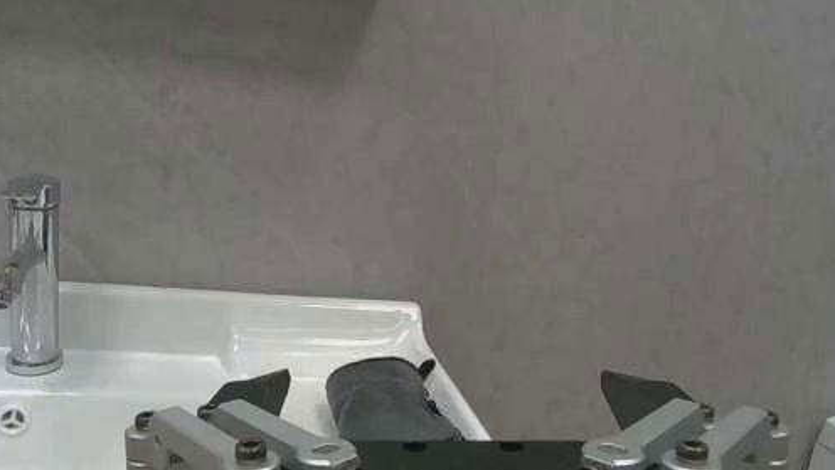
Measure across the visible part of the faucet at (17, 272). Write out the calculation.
Real size ≈ 19.6 cm
Endpoints: (17, 177), (19, 374)
Size in pixels = √((19 - 17)² + (374 - 177)²) = 197 px
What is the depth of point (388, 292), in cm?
81.1
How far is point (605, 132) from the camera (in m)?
0.84
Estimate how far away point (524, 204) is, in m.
0.83
